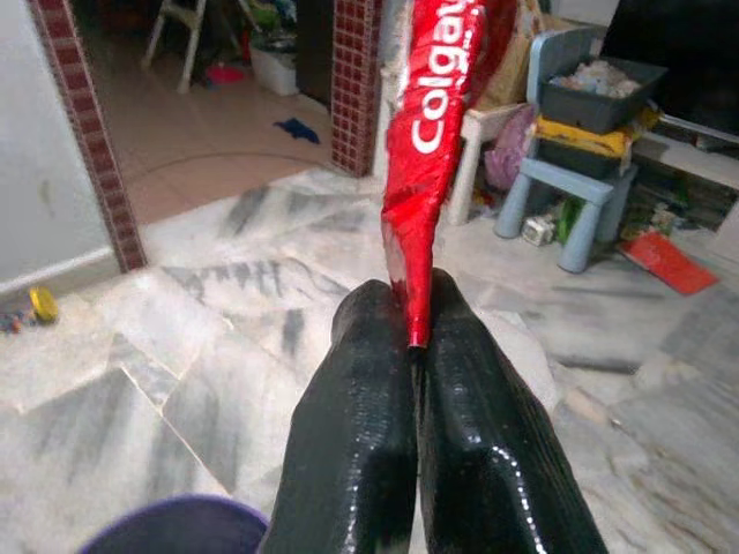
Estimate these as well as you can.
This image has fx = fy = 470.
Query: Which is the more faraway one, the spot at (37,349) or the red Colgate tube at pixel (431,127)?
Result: I think the spot at (37,349).
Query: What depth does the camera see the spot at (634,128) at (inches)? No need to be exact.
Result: Maybe 52 inches.
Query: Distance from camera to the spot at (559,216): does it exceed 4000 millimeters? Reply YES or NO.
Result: NO
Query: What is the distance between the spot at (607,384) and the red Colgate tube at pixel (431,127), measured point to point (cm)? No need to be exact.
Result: It comes to 125 centimeters.
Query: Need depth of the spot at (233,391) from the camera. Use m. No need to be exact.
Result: 1.05 meters, roughly.
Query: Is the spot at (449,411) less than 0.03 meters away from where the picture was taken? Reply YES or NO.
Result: NO
